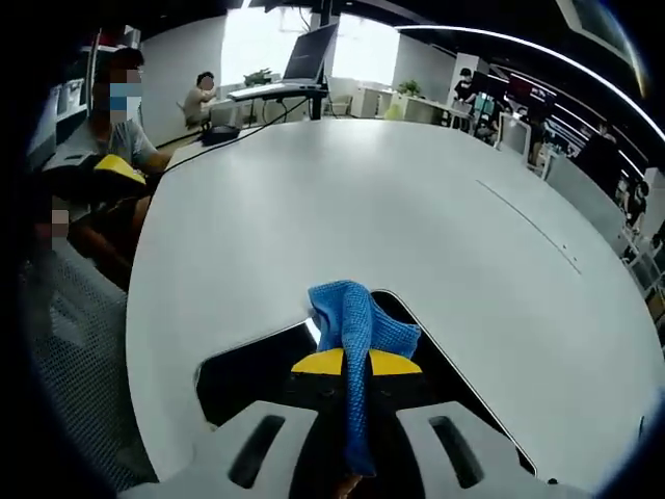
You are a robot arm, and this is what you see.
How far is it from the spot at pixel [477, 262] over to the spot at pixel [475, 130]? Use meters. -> 4.032 m
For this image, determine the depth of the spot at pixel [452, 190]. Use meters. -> 0.319 m
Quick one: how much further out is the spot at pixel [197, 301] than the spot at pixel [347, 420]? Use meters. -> 0.071 m
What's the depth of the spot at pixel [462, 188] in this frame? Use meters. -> 0.333 m
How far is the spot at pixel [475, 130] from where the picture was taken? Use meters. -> 2.887 m
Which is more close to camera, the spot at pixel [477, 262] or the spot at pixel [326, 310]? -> the spot at pixel [326, 310]
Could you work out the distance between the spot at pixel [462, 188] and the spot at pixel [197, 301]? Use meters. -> 0.405 m
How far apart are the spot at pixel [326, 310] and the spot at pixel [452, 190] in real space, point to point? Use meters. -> 0.297 m
